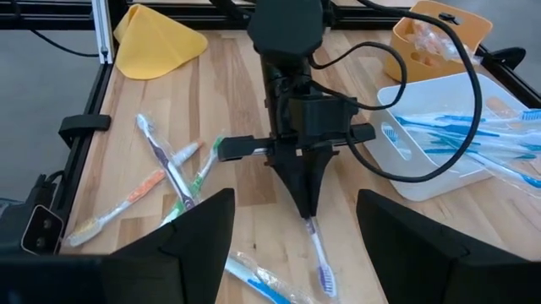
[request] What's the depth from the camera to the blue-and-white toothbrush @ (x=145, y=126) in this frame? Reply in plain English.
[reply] About 0.374 m from the camera.
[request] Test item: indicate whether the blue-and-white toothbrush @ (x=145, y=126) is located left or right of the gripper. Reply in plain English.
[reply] My answer: left.
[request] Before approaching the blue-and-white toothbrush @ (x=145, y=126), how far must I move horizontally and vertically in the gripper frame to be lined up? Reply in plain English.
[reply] It's 0.181 m left and 0.041 m down.
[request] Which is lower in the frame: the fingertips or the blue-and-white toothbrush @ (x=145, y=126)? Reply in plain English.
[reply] The fingertips are lower in the frame.
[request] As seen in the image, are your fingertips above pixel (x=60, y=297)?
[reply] Yes.
